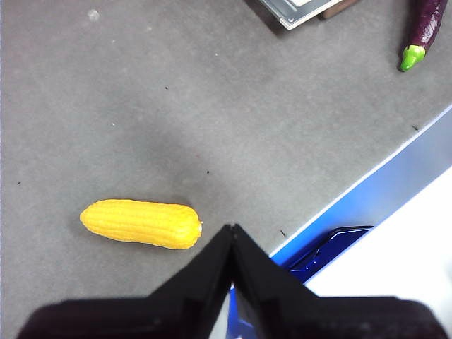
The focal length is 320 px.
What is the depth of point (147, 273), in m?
0.358
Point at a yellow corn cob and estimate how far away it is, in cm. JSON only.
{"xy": [140, 223], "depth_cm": 33.4}
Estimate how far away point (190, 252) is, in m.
0.364
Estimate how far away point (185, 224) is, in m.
0.331
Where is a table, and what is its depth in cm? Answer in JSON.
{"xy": [177, 106], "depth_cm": 42.8}
